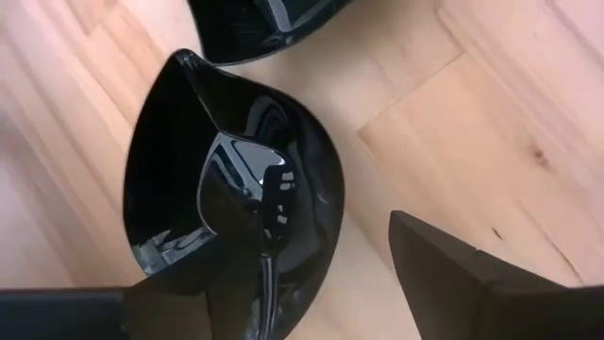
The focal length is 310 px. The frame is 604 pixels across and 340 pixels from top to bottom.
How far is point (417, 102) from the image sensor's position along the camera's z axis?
11.2 centimetres

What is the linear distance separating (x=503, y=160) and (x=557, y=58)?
0.119 ft

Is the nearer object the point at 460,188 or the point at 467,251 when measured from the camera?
the point at 467,251

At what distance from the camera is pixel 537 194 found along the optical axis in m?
0.106

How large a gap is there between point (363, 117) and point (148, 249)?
95 millimetres

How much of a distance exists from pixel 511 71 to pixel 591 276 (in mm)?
76

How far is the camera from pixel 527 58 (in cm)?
10.2

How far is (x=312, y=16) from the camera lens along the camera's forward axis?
0.377ft

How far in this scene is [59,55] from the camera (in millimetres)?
149

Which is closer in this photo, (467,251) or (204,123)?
(467,251)

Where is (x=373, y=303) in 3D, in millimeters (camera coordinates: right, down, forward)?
(30, 54, 125)

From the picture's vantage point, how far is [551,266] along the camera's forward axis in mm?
108

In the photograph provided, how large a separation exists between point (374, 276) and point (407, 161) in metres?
0.048

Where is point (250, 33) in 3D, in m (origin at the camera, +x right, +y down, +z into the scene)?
(-0.017, -0.048, 0.105)

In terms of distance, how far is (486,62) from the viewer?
0.105 meters

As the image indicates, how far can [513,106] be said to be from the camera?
0.343 feet
